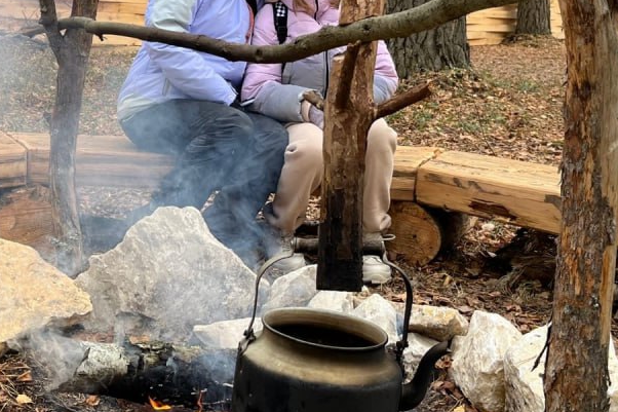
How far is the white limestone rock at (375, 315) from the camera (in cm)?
310.7
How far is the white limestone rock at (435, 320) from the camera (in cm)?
317.0
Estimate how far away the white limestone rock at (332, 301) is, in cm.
314.1
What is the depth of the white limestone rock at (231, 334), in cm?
305.7
